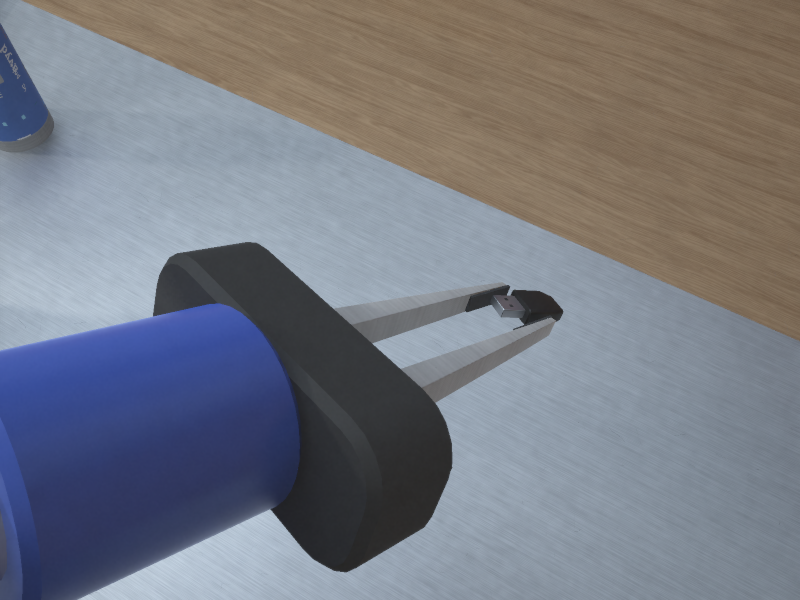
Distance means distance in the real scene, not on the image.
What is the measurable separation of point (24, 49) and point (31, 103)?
5.64 inches

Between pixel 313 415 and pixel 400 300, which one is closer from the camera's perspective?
pixel 313 415

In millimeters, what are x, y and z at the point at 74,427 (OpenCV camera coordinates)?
(-75, 29, 169)

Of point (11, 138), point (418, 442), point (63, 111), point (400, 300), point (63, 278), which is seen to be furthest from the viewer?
point (63, 111)

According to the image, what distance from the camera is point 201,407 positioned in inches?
7.47

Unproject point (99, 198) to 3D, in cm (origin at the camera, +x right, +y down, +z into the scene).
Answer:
(-27.6, -9.3, 67.2)

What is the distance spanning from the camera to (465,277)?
628 mm

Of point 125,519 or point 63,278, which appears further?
point 63,278

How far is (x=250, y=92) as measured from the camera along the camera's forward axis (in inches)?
63.32

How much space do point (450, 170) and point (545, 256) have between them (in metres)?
0.883

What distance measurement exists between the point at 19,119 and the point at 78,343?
580 mm

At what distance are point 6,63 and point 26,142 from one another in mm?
83

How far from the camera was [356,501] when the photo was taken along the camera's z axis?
201mm

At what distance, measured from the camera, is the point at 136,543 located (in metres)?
0.180

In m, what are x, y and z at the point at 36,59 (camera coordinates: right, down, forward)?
(-0.382, -0.253, 0.769)

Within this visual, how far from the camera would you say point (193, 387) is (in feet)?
0.626

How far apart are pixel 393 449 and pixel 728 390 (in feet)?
1.493

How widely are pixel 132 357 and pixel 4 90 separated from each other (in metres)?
0.572

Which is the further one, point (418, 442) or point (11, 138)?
point (11, 138)

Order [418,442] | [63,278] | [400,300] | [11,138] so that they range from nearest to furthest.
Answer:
[418,442], [400,300], [63,278], [11,138]

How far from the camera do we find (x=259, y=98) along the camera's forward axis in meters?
1.599

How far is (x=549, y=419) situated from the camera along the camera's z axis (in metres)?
0.561

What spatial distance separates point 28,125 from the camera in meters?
0.684
